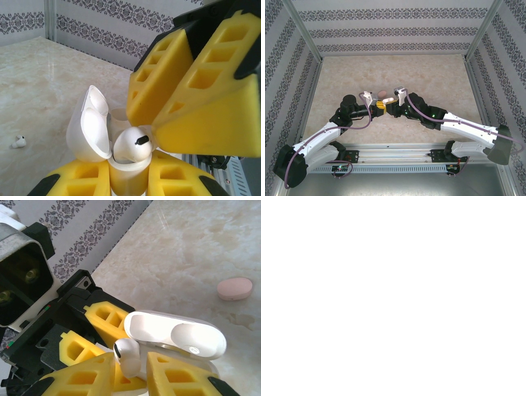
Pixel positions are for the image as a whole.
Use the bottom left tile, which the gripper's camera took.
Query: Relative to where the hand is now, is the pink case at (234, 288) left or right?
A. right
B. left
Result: A.
